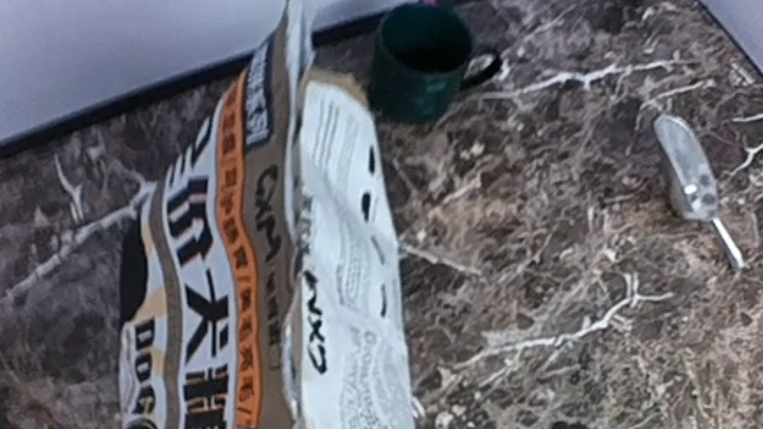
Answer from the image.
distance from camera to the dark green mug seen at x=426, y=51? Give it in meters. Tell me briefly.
It's roughly 0.588m from the lens.
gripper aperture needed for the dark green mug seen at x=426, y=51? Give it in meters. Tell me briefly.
Close to 0.112m.
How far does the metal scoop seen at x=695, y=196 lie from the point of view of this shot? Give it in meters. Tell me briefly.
Somewhere near 0.542m.
